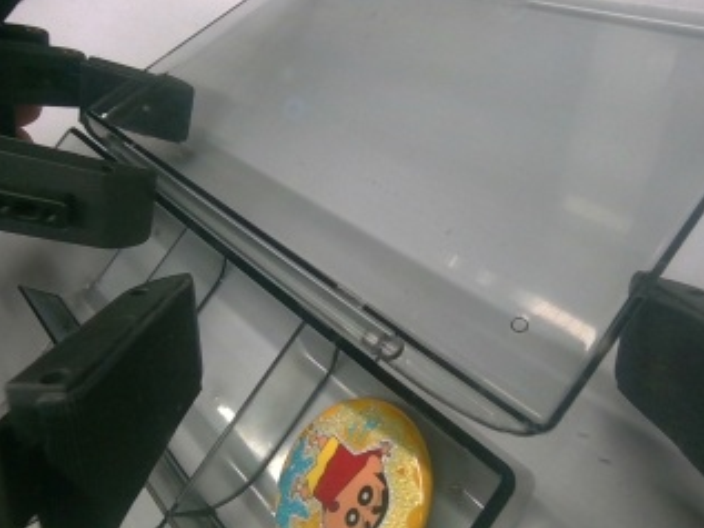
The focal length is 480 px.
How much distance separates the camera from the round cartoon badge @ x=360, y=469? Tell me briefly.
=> Roughly 11.3 centimetres from the viewpoint.
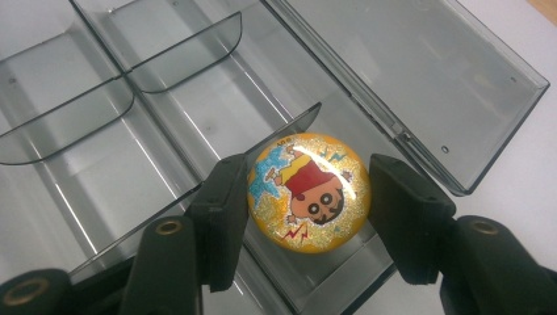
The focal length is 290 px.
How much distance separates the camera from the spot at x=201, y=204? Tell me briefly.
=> Roughly 6.9 centimetres from the viewpoint.
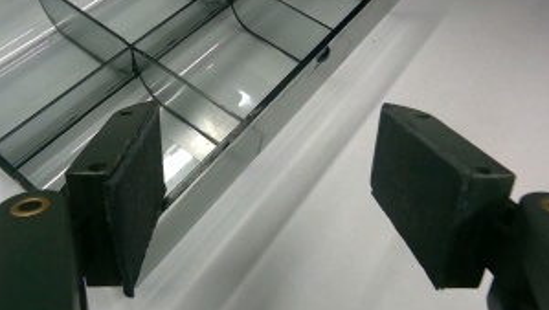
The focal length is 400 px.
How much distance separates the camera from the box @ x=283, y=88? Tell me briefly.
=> Roughly 11.7 centimetres from the viewpoint.
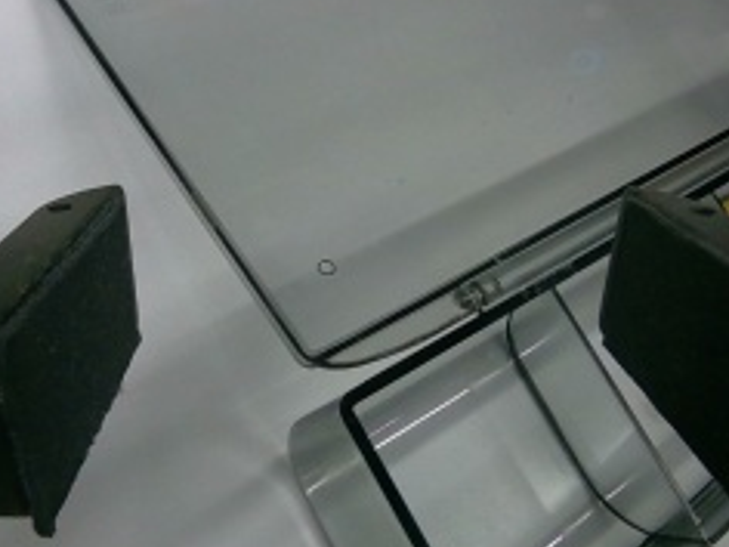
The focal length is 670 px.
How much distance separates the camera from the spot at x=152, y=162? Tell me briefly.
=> Roughly 14.9 centimetres from the viewpoint.
